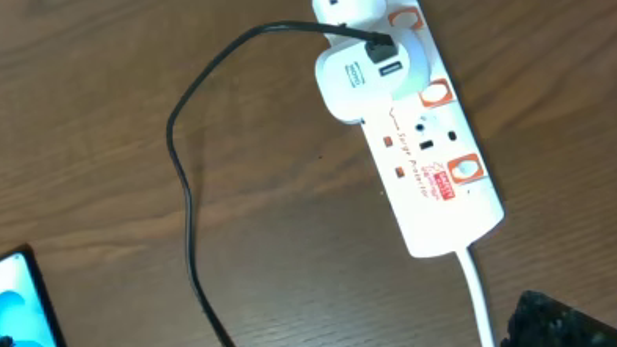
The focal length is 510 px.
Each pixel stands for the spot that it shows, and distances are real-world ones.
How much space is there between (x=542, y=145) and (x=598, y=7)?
0.323 ft

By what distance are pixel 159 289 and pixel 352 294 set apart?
0.158 metres

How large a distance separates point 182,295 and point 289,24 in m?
0.235

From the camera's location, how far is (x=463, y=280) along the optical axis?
1.228 ft

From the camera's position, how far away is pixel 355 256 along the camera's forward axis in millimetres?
387

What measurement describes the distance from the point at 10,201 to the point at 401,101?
35.8cm

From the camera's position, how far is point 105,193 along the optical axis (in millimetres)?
425

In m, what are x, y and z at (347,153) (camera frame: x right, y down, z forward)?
(0.028, -0.015, 0.391)

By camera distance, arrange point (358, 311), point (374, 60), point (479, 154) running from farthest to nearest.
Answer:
point (358, 311) > point (479, 154) > point (374, 60)

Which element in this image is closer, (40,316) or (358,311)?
(358,311)

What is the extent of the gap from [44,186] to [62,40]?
0.135 metres

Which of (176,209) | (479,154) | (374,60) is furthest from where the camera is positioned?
(176,209)

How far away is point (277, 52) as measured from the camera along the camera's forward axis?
403 mm

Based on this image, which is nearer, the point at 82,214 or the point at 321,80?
the point at 321,80

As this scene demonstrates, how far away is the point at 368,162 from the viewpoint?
38.8 centimetres

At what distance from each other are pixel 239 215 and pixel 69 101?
0.190 metres

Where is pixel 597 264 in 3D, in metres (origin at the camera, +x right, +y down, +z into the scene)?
(0.186, 0.059, 0.361)

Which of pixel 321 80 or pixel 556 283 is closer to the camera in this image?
pixel 321 80

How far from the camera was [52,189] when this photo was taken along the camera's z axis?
17.08 inches

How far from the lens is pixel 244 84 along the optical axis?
0.406 m

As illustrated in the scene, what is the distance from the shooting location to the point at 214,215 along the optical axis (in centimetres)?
40.7

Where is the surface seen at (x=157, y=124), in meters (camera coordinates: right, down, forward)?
(-0.128, -0.041, 0.418)

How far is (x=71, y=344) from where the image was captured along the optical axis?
1.397 ft
